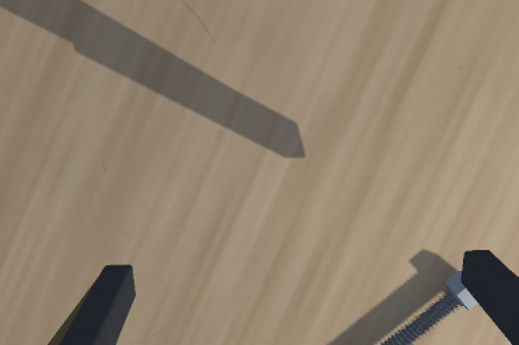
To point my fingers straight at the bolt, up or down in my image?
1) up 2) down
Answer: 2)
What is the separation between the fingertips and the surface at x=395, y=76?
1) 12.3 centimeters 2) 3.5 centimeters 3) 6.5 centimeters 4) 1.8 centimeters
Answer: 3)
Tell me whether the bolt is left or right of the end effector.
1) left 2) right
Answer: 2)
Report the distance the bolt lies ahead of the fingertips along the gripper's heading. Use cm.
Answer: 1.9 centimeters
